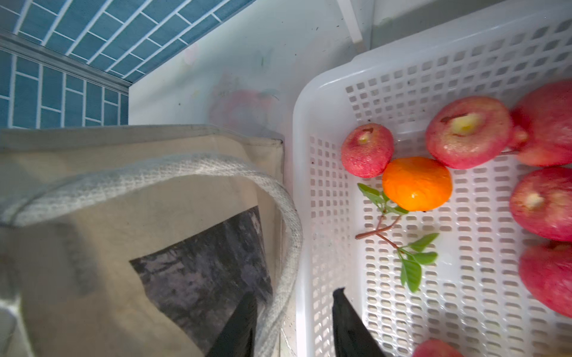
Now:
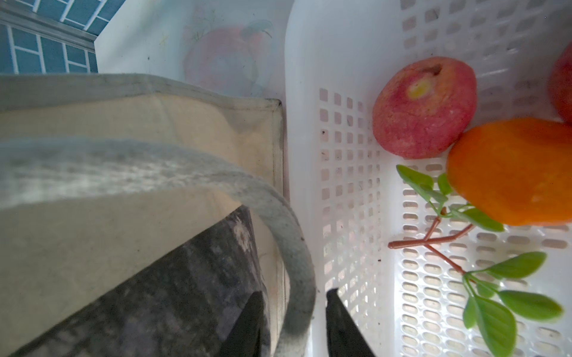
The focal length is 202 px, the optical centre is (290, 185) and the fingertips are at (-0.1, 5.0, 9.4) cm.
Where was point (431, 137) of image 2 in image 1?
[370, 164]
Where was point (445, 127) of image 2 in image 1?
[376, 159]
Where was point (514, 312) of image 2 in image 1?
[420, 263]
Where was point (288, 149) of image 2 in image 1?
[292, 169]
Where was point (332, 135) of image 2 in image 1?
[316, 161]
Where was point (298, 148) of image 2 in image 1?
[298, 167]
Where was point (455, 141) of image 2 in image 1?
[384, 168]
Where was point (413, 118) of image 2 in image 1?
[360, 154]
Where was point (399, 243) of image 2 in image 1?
[361, 234]
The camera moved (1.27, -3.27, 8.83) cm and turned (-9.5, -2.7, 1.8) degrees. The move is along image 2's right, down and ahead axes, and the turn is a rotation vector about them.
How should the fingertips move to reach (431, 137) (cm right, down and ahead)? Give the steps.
Match in image 1: (370, 164)
Lens distortion: small
With the camera's turn undone = (370, 164) rotated by (9.5, 2.7, -1.8) degrees = (383, 126)
Parallax in x = 383 − 431 = -48 px
Pixels from centre = 383 − 290 = 93 px
Depth = (focal length × move right − pixels from centre × move ahead) ÷ parallax = (202 × 1.27 − 93 × 8.83) ÷ (-48) = (256.54 − 821.19) ÷ (-48) = -564.65 ÷ (-48) = 11.8 cm
Right of the camera = (x − centre x) × depth ÷ focal length = (431 − 290) × 11.8 ÷ 202 = 8.2 cm
Down from the camera = (y − centre y) × depth ÷ focal length = (137 − 185) × 11.8 ÷ 202 = -2.8 cm
Offset = (right, down, depth) − fingertips = (8.2, -2.8, 11.8) − (-0.1, 5.0, 9.4) = (8.3, -7.8, 2.4) cm
Between the fingers? no
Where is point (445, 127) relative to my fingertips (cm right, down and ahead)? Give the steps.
Match in image 1: (376, 159)
Lens distortion: small
With the camera's turn undone = (376, 159) rotated by (9.5, 2.7, -1.8) degrees = (390, 120)
Parallax in x = 390 − 445 = -55 px
Pixels from centre = 390 − 290 = 100 px
Depth = (focal length × move right − pixels from centre × move ahead) ÷ parallax = (202 × 1.27 − 100 × 8.83) ÷ (-55) = (256.54 − 883) ÷ (-55) = -626.46 ÷ (-55) = 11.4 cm
Right of the camera ≈ 8.8 cm
Down from the camera ≈ -3.1 cm
Offset = (right, down, depth) − fingertips = (8.8, -3.1, 11.4) − (-0.1, 5.0, 9.4) = (8.9, -8.1, 2.0) cm
Between the fingers? no
